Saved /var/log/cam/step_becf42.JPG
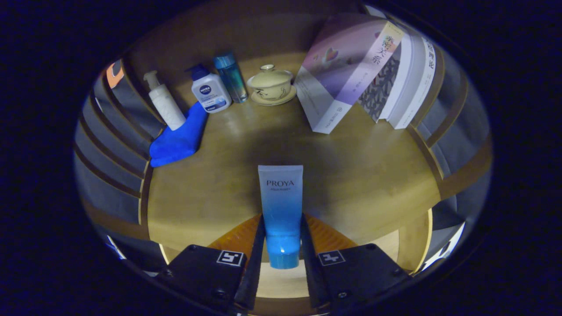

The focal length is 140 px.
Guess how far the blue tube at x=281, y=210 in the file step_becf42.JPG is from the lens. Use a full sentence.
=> The distance between the camera and the blue tube at x=281, y=210 in the file step_becf42.JPG comes out to 11.5 centimetres.
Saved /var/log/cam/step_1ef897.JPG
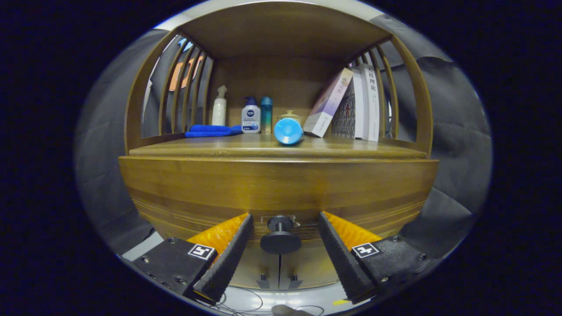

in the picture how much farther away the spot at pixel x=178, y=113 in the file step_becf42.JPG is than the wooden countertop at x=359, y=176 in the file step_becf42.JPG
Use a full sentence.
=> The front-to-back separation from the wooden countertop at x=359, y=176 in the file step_becf42.JPG back to the spot at pixel x=178, y=113 in the file step_becf42.JPG is 6.1 centimetres.
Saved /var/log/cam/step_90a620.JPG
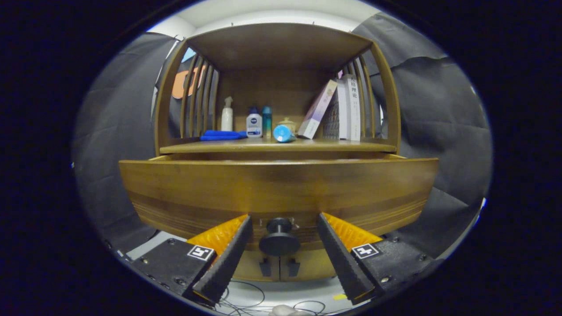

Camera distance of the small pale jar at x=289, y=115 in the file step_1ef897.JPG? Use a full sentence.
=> Seen from the camera, the small pale jar at x=289, y=115 in the file step_1ef897.JPG lies at a depth of 39.9 centimetres.
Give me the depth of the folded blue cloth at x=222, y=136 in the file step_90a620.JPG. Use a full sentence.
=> As far as I can tell, the folded blue cloth at x=222, y=136 in the file step_90a620.JPG is 42.0 centimetres from the camera.
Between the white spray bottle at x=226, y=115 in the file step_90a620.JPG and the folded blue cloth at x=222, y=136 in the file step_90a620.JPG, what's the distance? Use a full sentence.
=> A string stretched from the white spray bottle at x=226, y=115 in the file step_90a620.JPG to the folded blue cloth at x=222, y=136 in the file step_90a620.JPG would measure 13.8 centimetres.
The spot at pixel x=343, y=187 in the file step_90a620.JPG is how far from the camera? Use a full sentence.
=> The depth of the spot at pixel x=343, y=187 in the file step_90a620.JPG is 13.8 centimetres.
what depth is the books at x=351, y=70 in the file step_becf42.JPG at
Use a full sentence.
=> The books at x=351, y=70 in the file step_becf42.JPG has a depth from the camera of 10.7 centimetres.
